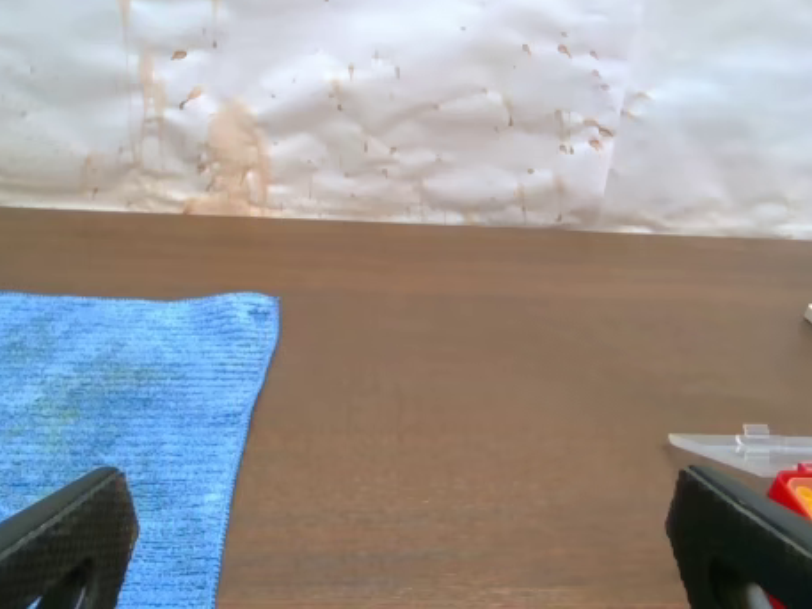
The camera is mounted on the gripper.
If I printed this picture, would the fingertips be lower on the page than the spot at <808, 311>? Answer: yes
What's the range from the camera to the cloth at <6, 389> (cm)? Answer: about 35.9 cm
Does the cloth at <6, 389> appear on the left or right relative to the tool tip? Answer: left
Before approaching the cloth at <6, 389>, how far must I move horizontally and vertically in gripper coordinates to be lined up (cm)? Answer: 25.4 cm to the left, 14.2 cm down
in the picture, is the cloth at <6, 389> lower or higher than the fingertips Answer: higher
